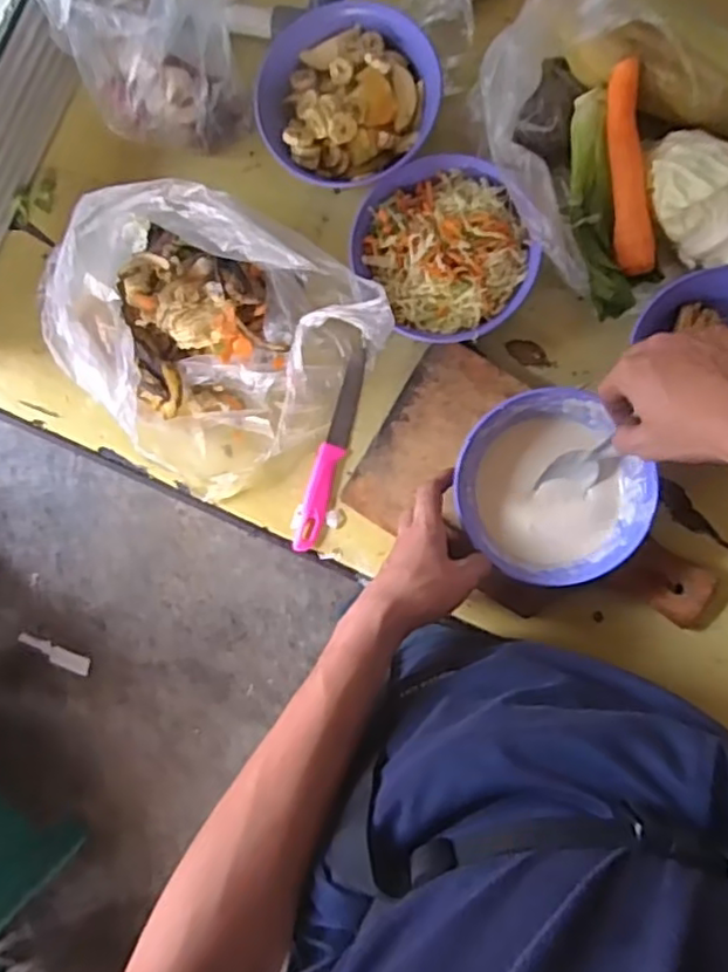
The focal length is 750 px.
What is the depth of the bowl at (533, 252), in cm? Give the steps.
Opposite edges: (400, 167), (489, 333)
True span ~ 15.1 cm
Span in the image = sqrt((489 - 400)**2 + (333 - 167)**2) = 188 px
Depth = focal length * true span / span in the image = 750 * 15.1 / 188 = 60.2 cm
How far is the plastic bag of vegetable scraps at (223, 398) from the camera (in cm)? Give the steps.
Opposite edges: (56, 245), (329, 426)
True span ~ 25.3 cm
Span in the image = sqrt((329 - 56)**2 + (426 - 245)**2) = 328 px
Depth = focal length * true span / span in the image = 750 * 25.3 / 328 = 57.9 cm
